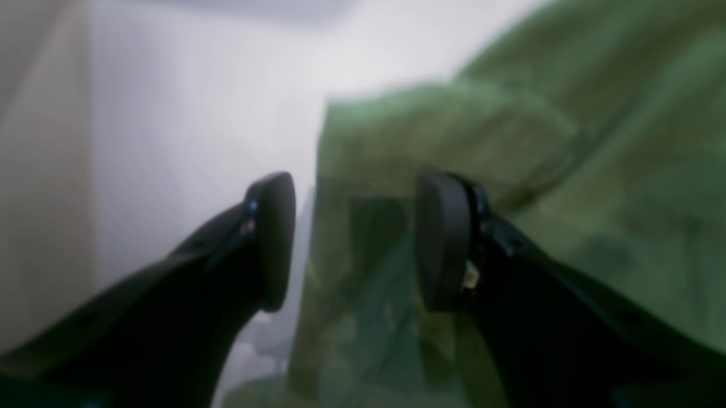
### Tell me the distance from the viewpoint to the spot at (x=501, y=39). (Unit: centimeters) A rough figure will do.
about 10 cm

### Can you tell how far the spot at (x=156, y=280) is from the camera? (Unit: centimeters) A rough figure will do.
about 6 cm

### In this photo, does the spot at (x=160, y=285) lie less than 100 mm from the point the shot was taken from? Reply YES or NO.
YES

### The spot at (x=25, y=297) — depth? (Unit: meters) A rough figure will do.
about 0.28 m

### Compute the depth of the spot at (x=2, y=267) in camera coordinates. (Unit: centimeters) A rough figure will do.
about 29 cm

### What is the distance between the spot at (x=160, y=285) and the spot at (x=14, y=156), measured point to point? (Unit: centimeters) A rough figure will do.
about 29 cm

